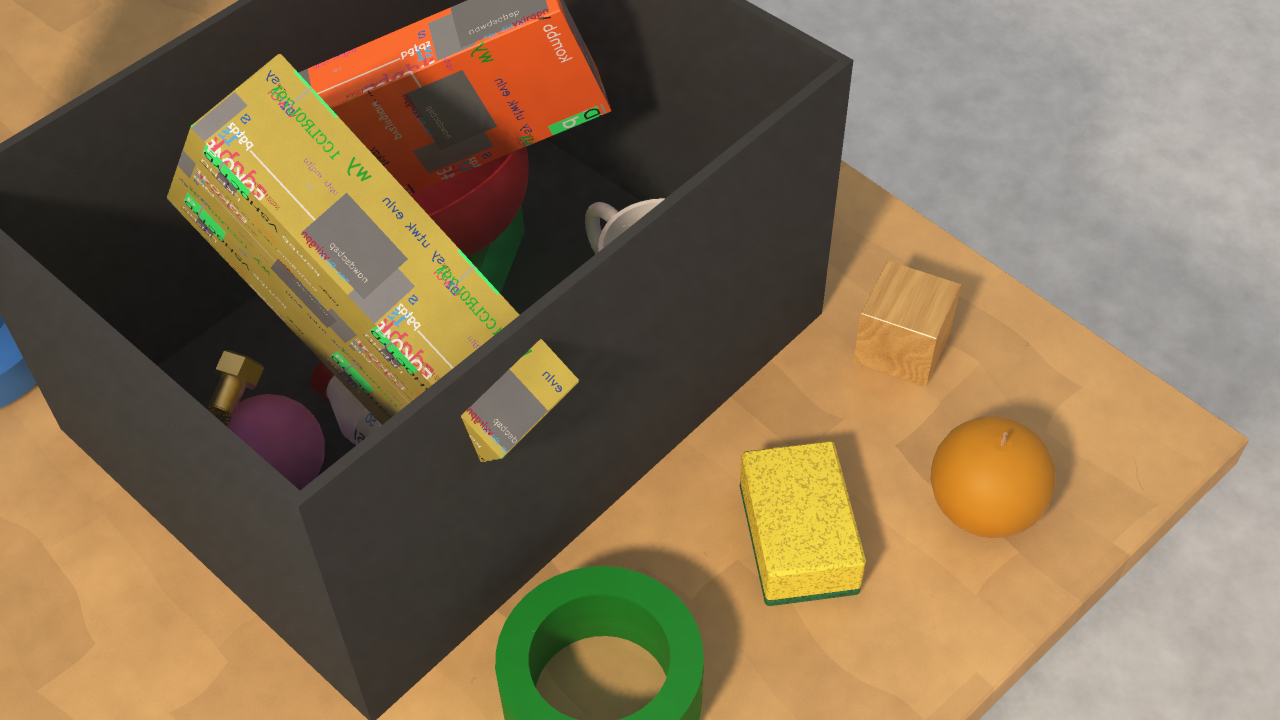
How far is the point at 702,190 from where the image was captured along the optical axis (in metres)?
0.808

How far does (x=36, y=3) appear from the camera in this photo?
124.7 cm

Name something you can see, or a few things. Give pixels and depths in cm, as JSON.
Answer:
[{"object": "sponge", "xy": [801, 523], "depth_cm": 88.8}, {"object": "box", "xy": [351, 257], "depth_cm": 73.4}]

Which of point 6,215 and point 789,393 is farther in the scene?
point 789,393

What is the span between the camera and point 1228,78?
2.414 m

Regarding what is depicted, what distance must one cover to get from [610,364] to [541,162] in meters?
0.326

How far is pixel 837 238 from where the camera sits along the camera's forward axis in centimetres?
107.6

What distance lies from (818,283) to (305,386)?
33.9 centimetres

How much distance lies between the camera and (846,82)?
870 mm

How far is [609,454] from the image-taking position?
35.36 inches

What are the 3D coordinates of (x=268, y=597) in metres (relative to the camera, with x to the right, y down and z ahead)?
(-0.204, 0.130, 0.844)

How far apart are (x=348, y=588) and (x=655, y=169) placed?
41.9 cm

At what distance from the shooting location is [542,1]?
85.6 cm

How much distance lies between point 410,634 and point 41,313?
0.259 meters

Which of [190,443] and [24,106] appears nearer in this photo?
[190,443]

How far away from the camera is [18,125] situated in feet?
3.799

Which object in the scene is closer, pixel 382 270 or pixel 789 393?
pixel 382 270

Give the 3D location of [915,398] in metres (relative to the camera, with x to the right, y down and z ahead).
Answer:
(0.177, 0.025, 0.988)
